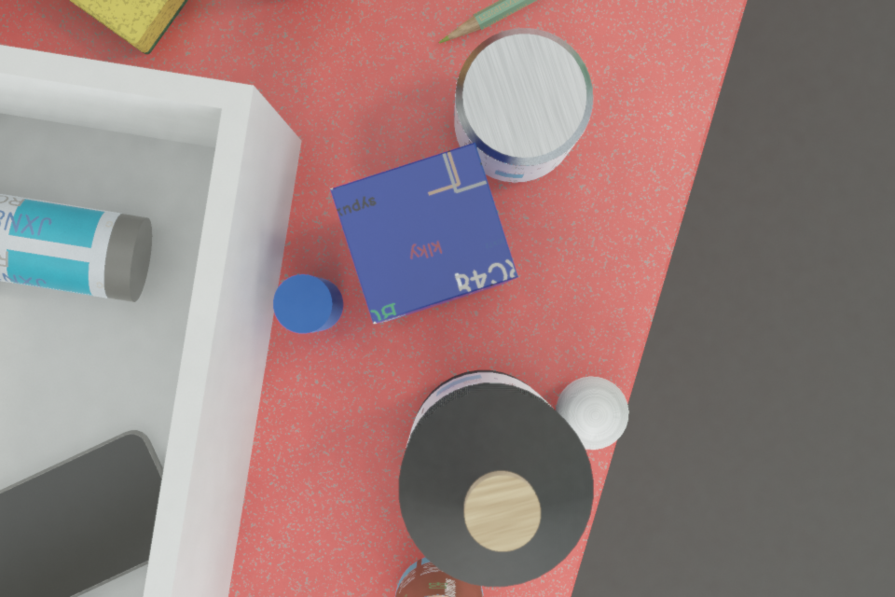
The depth of the ball at 594,410 is 0.848 m.
The depth at the spot at pixel 764,375 is 1.526 m.
Looking through the camera, the spot at pixel 487,73 is about 0.783 m away.
In terms of distance to the camera, between the bottle at 493,481 and the cylinder at 308,304 the larger belongs to the cylinder.
Between the spot at pixel 341,270 and the spot at pixel 208,345, the lens is nearest to the spot at pixel 208,345.
From the viewpoint of this photo, the can at 522,103 is 0.783 m away.
The actual distance between the spot at pixel 208,345 and the can at 522,103 is close to 0.224 m.
